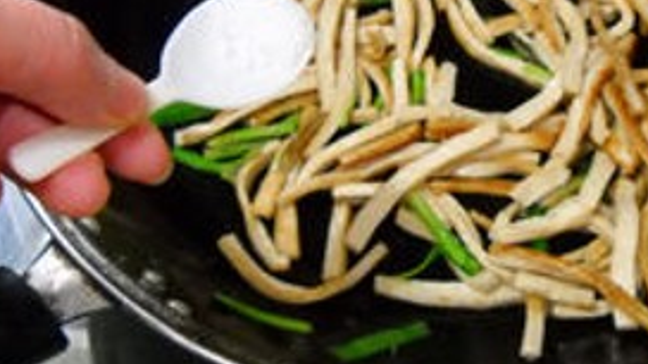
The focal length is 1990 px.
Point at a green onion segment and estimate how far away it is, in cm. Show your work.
Position in the image: (379, 341)
Edge pixels: (334, 355), (427, 327)
Apparent size = √((427 − 334)² + (355 − 327)²) = 97 px
Physical size ≈ 2.8 cm
Depth = focal length × physical size / apparent size = 1990 × 2.8 / 97 = 57.4 cm
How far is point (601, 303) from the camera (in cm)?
57.7
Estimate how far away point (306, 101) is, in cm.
64.0
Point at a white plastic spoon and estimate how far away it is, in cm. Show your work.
Position in the image: (203, 67)
Edge pixels: (15, 170), (306, 10)
Apparent size = √((306 − 15)² + (170 − 10)²) = 332 px
Physical size ≈ 10.2 cm
Depth = focal length × physical size / apparent size = 1990 × 10.2 / 332 = 61.1 cm
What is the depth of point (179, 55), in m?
0.60
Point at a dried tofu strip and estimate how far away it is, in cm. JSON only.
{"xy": [584, 279], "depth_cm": 57.4}
